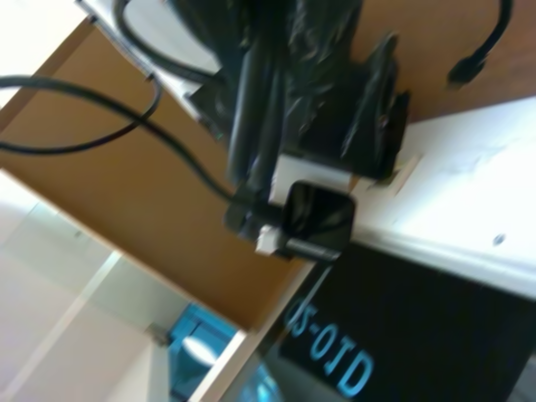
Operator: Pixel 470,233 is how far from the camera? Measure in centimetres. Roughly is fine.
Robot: 64 centimetres
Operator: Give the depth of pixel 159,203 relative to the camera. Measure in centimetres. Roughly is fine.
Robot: 96 centimetres
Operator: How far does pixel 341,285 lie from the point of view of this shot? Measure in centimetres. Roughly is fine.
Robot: 96 centimetres
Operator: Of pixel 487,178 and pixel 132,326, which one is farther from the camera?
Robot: pixel 132,326
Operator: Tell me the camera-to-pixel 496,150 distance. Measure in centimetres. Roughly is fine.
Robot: 72 centimetres
